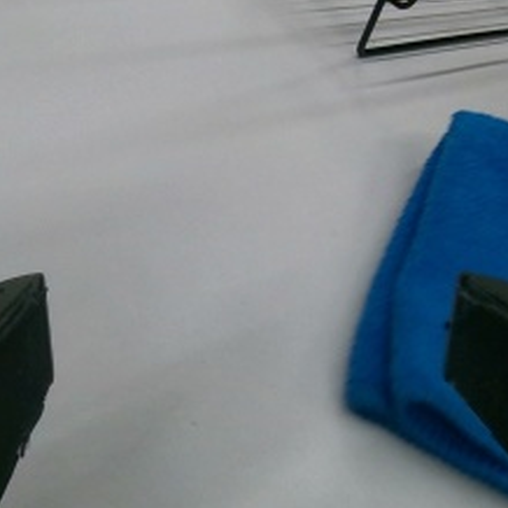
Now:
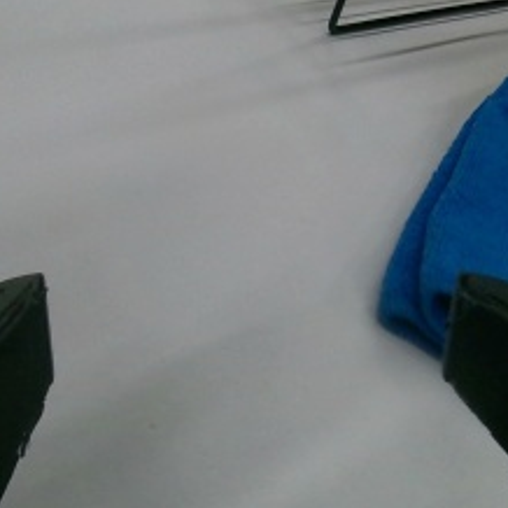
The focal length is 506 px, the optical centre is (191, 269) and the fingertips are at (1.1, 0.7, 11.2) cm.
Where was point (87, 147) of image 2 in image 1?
[115, 158]
